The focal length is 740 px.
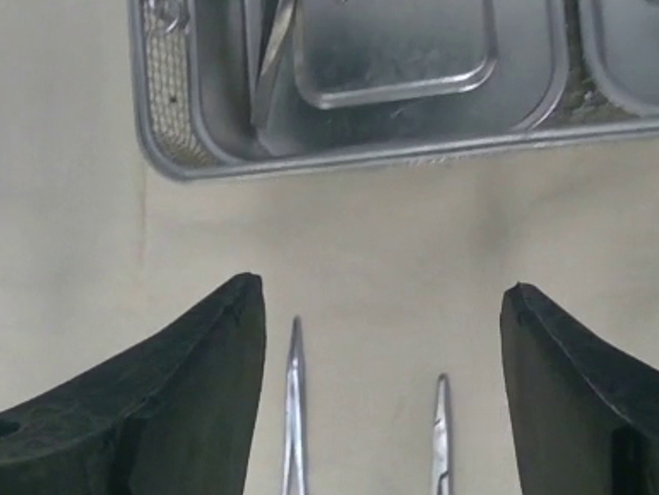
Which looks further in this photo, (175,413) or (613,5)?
(613,5)

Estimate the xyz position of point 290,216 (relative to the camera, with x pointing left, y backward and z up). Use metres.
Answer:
(0.018, -0.357, 0.015)

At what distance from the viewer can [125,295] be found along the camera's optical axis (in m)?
0.392

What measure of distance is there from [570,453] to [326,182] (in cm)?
26.7

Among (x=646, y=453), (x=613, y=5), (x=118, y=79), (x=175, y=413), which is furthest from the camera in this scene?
(x=118, y=79)

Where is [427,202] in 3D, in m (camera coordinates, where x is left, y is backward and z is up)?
(-0.045, -0.332, 0.020)

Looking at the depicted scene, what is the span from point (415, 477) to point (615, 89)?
0.190m

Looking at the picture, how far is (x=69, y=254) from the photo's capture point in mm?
405

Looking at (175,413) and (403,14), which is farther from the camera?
(403,14)

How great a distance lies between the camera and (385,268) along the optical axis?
1.115 ft

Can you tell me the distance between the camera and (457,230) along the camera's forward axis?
327mm

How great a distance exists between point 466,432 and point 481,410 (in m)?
0.012

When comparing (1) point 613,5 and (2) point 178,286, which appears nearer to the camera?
(1) point 613,5

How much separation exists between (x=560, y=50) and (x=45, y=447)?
0.240 meters

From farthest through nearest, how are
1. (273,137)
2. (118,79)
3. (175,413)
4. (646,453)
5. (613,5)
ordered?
(118,79) > (273,137) > (613,5) > (175,413) > (646,453)

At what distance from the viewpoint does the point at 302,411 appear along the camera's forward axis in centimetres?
35.6

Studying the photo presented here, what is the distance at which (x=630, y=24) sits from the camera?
29.6cm

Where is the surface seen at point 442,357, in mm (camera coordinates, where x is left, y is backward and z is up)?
(-51, -331, -49)

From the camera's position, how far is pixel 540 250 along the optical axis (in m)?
0.313

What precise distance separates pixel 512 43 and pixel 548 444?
245mm

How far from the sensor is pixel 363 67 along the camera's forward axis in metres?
0.340

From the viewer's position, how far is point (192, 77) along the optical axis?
322mm

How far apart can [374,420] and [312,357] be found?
0.041 meters
